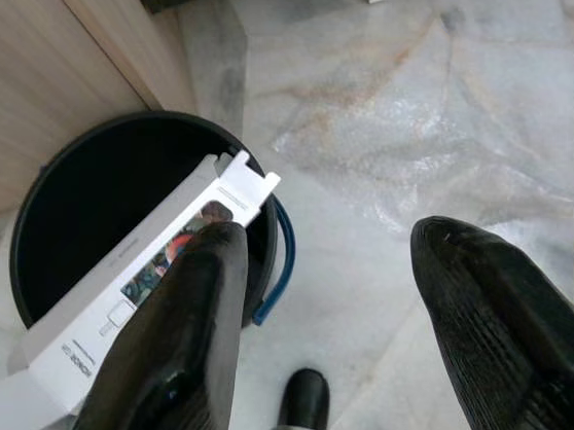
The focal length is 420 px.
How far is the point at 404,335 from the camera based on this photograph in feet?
2.226

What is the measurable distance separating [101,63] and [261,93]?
1.243 feet

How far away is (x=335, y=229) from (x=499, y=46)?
0.464 metres

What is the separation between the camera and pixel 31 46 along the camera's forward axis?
415mm

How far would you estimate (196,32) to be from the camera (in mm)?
852

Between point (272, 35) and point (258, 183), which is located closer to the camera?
point (258, 183)

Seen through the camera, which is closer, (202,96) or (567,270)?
(567,270)

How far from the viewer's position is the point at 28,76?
45.4 centimetres

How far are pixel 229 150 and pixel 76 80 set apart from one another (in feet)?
0.665

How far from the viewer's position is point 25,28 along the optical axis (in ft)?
1.278

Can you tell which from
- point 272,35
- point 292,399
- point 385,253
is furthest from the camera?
point 272,35

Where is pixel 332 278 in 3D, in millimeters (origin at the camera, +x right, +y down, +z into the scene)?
(75, 105, 705)

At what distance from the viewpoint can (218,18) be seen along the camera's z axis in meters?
0.855

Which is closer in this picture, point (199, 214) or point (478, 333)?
point (478, 333)

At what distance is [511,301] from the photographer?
0.208ft

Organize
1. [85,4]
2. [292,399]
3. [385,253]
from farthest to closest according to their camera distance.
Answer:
[385,253], [292,399], [85,4]

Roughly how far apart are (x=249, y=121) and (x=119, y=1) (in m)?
0.346

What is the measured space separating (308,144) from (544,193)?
0.416 meters

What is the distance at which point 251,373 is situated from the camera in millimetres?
670

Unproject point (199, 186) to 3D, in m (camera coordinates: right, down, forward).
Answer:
(-0.100, -0.032, 0.467)

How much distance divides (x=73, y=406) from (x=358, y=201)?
1.702 feet

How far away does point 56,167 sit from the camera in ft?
1.602

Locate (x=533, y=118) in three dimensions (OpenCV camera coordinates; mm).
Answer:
(437, -171, 753)
